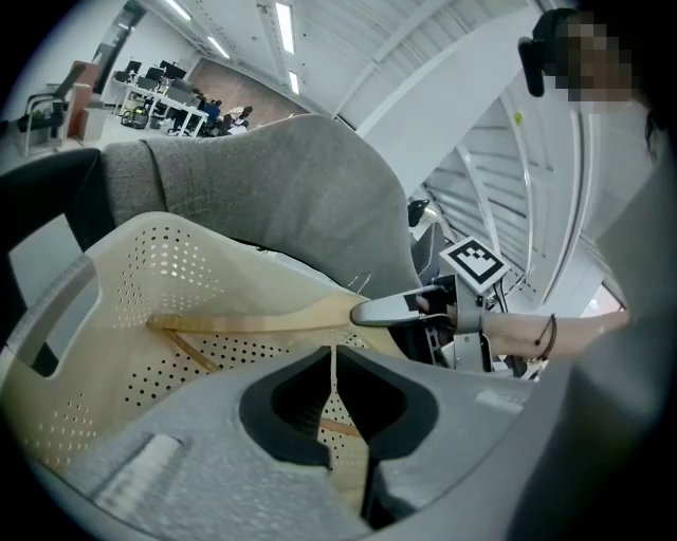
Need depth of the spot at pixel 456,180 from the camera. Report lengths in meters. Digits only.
0.660
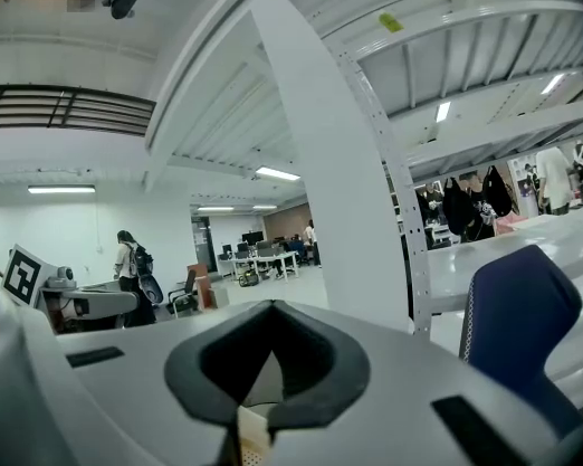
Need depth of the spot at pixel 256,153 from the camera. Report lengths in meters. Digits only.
2.950
